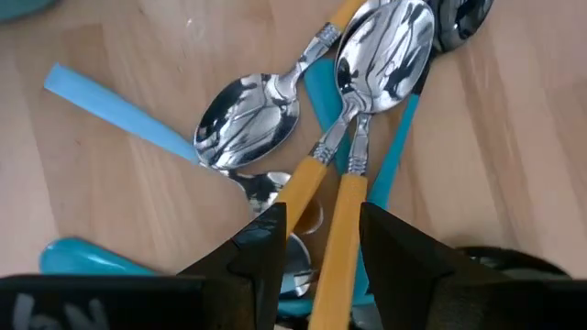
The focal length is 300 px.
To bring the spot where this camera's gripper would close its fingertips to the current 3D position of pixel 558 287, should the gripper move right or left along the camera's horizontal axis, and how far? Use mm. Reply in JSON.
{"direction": "right", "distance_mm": 21}

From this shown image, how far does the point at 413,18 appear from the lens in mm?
145

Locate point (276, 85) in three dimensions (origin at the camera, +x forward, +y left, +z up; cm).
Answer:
(15.4, 1.0, 4.2)

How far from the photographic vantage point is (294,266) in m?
0.150

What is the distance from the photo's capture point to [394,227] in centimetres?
8.3

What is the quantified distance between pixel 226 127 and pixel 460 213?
0.135 m

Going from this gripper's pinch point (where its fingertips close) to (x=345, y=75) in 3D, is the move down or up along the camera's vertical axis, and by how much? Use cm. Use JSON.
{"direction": "up", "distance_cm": 6.6}

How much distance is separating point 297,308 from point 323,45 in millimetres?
138

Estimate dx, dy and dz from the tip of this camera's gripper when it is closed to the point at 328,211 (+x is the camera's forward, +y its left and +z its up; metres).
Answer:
(0.049, -0.007, -0.004)

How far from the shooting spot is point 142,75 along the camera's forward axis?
162 millimetres

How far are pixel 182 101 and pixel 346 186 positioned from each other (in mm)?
99

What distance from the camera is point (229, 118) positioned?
14.2 centimetres

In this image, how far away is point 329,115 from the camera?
6.36 inches

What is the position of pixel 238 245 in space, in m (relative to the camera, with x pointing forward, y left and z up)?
(0.071, 0.014, -0.019)

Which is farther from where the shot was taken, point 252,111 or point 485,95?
point 485,95

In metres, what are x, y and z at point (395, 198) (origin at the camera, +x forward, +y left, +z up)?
(0.163, -0.055, -0.017)

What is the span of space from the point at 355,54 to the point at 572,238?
0.526 ft

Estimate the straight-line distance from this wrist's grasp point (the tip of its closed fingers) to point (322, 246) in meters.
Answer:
0.052

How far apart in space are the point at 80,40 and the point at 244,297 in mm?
181

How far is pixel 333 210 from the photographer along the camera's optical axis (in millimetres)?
158

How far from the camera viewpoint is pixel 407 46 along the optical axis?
0.147 meters

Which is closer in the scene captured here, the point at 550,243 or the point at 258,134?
the point at 258,134

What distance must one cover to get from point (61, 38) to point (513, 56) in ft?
0.832

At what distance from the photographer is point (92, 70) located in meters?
0.161
